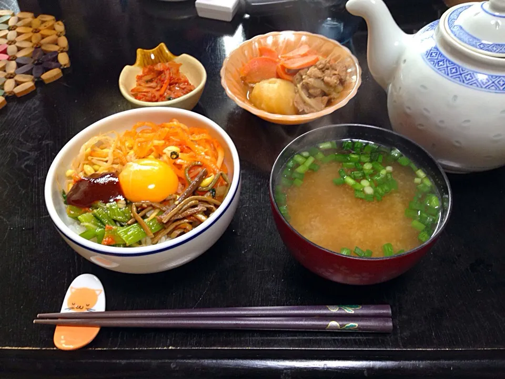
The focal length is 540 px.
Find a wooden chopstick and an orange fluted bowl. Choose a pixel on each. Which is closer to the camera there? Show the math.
Wooden chopstick: pixel (235, 324), depth ≈ 34.3 cm
Orange fluted bowl: pixel (282, 48), depth ≈ 52.7 cm
Comparison: 34.3 < 52.7
Closer: wooden chopstick
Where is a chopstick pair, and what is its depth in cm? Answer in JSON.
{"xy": [235, 318], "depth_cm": 34.5}
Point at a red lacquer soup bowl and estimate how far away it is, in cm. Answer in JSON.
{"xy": [356, 263], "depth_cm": 31.4}
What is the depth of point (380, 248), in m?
0.352
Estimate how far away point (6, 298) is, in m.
0.370
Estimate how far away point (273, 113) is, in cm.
46.4
